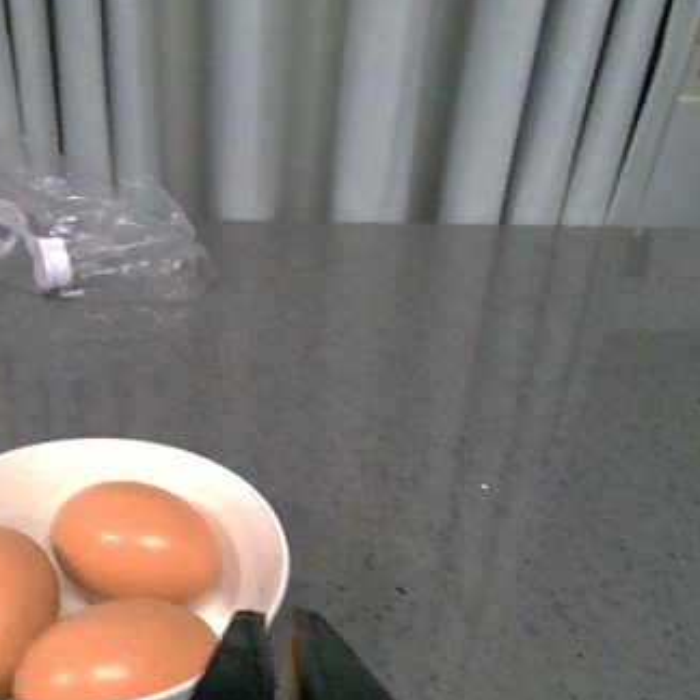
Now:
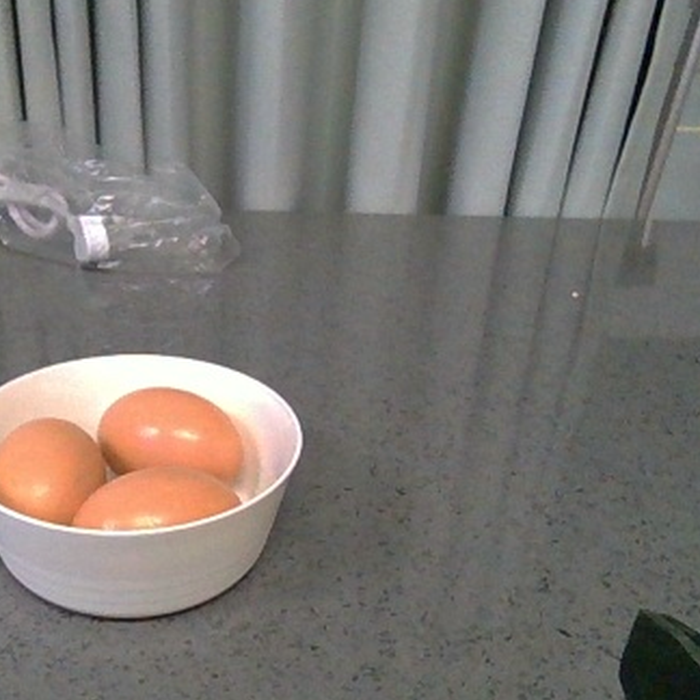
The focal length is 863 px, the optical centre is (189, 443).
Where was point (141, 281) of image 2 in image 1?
[108, 311]
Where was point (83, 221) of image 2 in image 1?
[42, 245]
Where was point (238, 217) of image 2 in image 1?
[215, 228]
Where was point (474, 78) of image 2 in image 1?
[468, 76]
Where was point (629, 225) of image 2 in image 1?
[630, 233]
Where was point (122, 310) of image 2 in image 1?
[85, 348]
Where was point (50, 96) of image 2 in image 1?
[7, 98]
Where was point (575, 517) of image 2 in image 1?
[601, 620]
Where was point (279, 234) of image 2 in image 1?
[259, 250]
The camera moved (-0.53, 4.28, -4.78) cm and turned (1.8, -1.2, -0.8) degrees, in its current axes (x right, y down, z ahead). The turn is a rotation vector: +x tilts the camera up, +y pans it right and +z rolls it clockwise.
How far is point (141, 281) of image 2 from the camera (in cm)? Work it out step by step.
In image 1: (108, 311)
Lens distortion: small
Corrected for the turn = (108, 311) rotated by (-1.8, 1.2, 0.8) degrees = (128, 338)
Shift in y = 338 - 281 = 57 px
Pixels from centre = 338 - 443 = -105 px
Depth = (focal length × move down - pixels from centre × move ahead) / shift = (863 × 4.28 - (-105) × (-4.78)) / 57 = (3693.64 - 501.9) / 57 = 3191.74 / 57 = 56.0 cm
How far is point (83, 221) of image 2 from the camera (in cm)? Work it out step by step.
In image 1: (42, 245)
Lens distortion: small
Corrected for the turn = (42, 245) rotated by (-1.8, 1.2, 0.8) degrees = (64, 272)
Shift in y = 272 - 221 = 51 px
Pixels from centre = 272 - 443 = -171 px
Depth = (focal length × move down - pixels from centre × move ahead) / shift = (863 × 4.28 - (-171) × (-4.78)) / 51 = (3693.64 - 817.38) / 51 = 2876.26 / 51 = 56.4 cm
